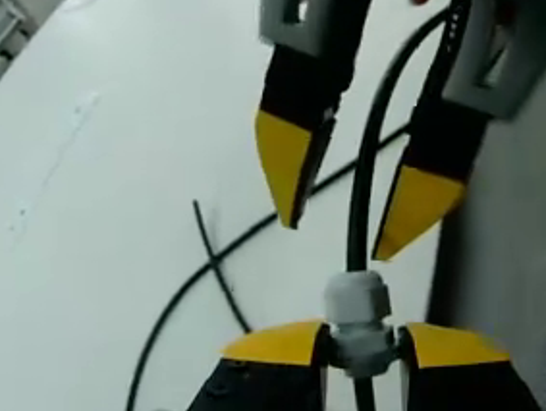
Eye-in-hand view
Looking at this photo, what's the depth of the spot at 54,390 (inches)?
15.7 inches
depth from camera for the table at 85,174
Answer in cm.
55.2 centimetres
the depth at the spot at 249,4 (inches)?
24.0 inches
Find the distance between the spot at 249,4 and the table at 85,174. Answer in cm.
36.9 centimetres
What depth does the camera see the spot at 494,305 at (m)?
0.262 metres
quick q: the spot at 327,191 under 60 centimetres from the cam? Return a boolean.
true
